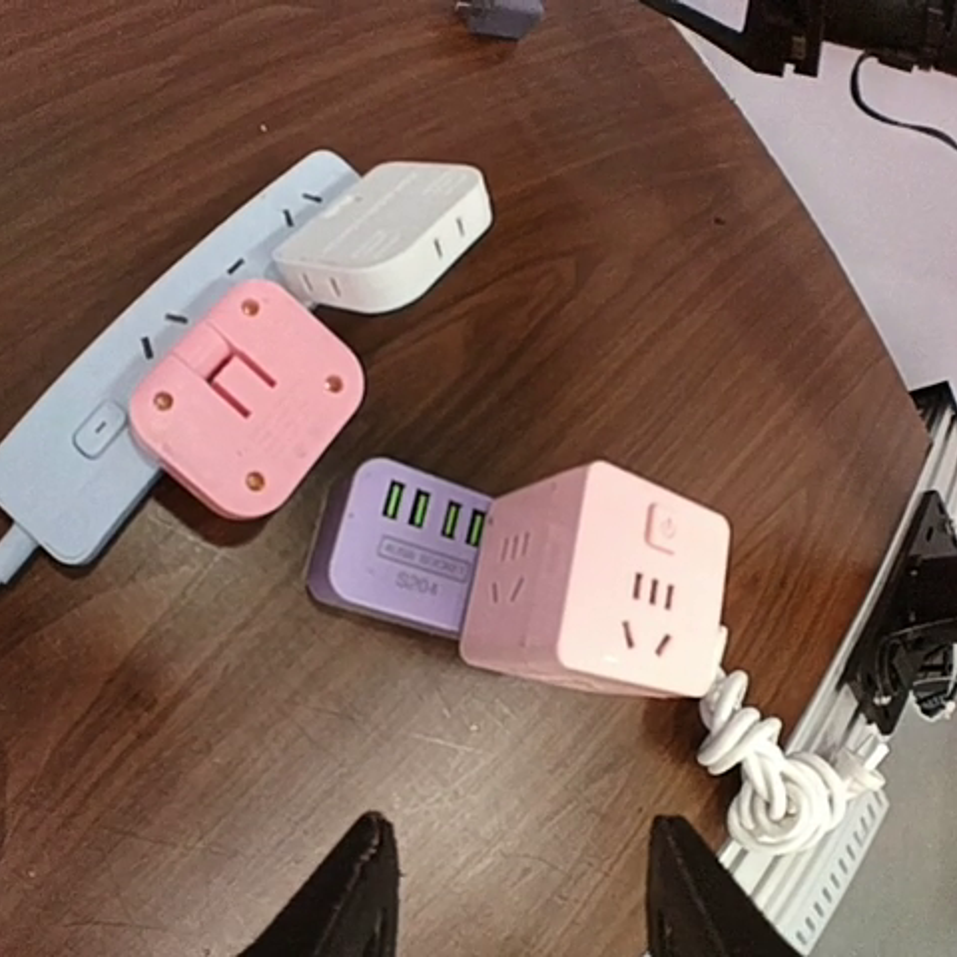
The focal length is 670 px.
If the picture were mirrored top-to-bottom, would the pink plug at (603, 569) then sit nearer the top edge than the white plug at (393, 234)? yes
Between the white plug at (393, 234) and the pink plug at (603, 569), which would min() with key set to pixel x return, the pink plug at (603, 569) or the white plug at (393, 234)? the white plug
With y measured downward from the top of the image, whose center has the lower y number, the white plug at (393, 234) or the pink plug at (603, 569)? the white plug
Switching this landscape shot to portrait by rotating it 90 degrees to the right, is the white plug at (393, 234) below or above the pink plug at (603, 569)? above
